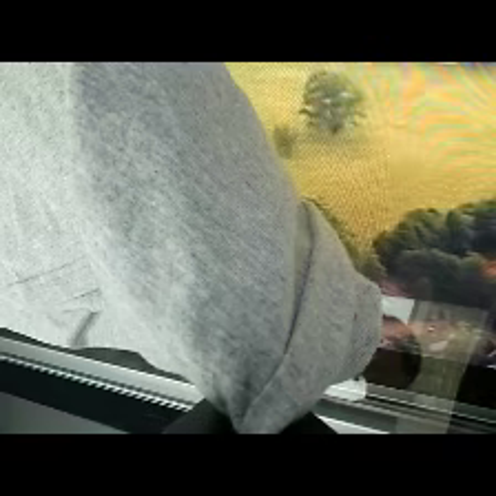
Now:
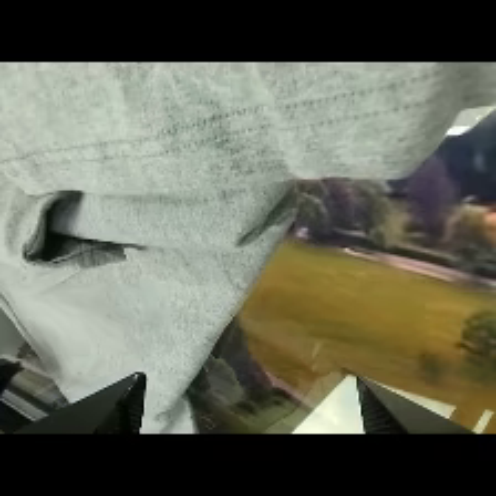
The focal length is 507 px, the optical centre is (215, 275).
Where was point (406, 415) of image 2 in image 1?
on the gripper
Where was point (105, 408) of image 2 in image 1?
on the gripper
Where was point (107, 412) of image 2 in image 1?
on the gripper
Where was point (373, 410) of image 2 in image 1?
on the gripper
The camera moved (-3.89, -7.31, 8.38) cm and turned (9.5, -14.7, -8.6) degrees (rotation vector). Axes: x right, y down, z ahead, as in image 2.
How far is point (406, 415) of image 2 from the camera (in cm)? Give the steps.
In image 1: it moves with the camera, so can't triangulate
Depth by eye ~ 15.0 cm
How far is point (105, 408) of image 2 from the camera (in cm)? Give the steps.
In image 1: it moves with the camera, so can't triangulate
Depth by eye ~ 15.6 cm
